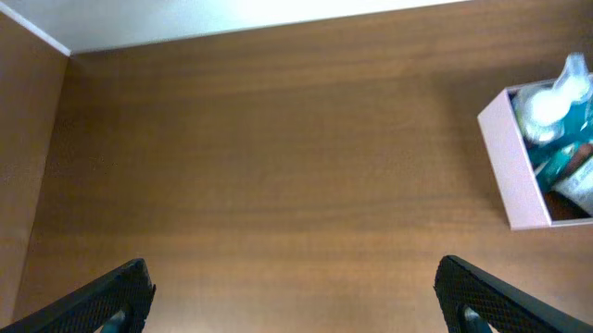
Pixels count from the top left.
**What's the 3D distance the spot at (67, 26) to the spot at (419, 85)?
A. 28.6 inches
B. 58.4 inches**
A. 28.6 inches

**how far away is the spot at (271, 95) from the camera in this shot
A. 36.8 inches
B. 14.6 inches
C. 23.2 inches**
C. 23.2 inches

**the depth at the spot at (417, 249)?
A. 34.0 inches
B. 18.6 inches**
B. 18.6 inches

